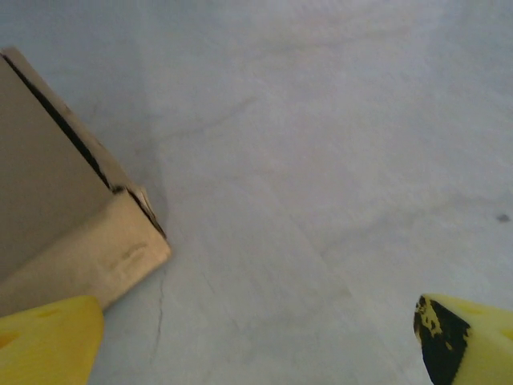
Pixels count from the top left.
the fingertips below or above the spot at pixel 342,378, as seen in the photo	Above
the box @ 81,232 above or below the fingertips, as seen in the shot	Above
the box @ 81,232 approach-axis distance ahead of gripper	3.7 cm
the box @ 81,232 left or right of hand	Left
